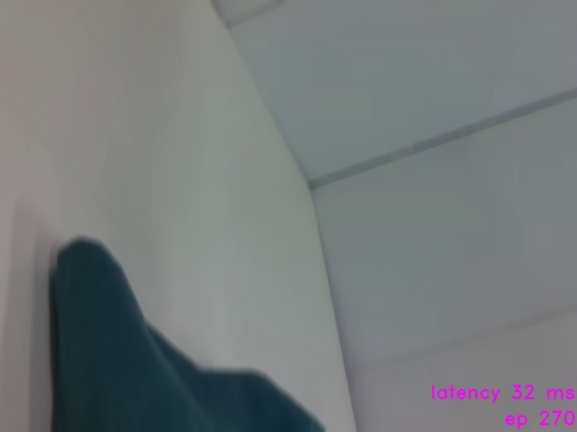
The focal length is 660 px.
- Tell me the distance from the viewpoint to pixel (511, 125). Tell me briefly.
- 110.4 cm, roughly.
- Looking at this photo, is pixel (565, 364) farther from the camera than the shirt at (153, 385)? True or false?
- True.
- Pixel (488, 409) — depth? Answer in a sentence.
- I'd estimate 87.4 cm.
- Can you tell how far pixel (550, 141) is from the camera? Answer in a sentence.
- It's 106.2 cm away.
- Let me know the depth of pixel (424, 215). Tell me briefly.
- Roughly 107.5 cm from the viewpoint.
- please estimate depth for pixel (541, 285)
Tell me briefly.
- Roughly 93.8 cm from the viewpoint.
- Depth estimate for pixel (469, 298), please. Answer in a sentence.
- I'd estimate 96.8 cm.
